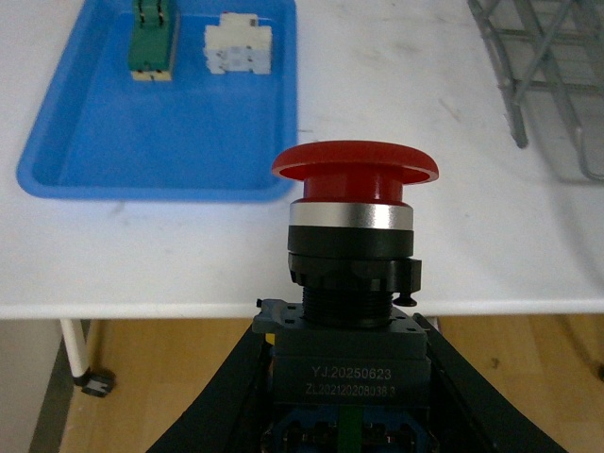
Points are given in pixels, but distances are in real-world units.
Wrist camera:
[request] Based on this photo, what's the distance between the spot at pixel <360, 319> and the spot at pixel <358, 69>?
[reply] Approximately 0.461 m.
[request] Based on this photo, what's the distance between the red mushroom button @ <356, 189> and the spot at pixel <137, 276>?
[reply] Approximately 0.313 m.
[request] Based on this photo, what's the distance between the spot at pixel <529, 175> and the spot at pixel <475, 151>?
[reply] Approximately 0.066 m.
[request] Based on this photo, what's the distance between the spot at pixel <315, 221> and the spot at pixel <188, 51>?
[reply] Approximately 0.468 m.
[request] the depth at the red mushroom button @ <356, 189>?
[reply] About 0.080 m.
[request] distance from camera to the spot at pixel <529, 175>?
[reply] It's 0.426 m away.
